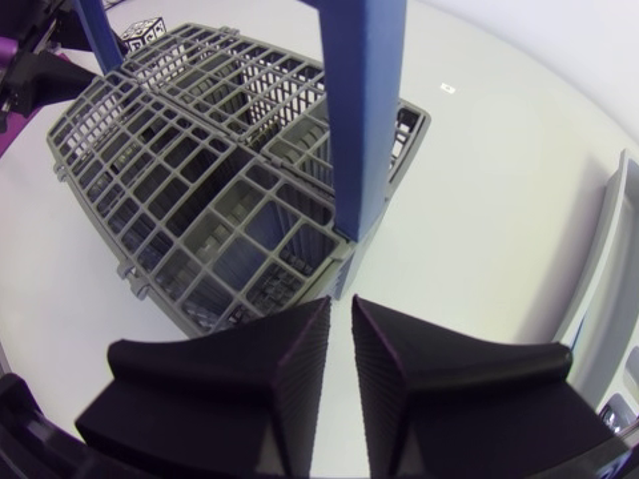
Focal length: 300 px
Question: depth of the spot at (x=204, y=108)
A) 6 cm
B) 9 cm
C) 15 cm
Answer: C)

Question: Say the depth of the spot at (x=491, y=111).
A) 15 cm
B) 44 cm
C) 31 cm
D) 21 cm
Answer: C)

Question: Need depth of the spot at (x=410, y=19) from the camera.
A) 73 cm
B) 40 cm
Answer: B)

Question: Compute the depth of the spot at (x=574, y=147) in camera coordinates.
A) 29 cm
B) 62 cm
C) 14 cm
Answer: A)

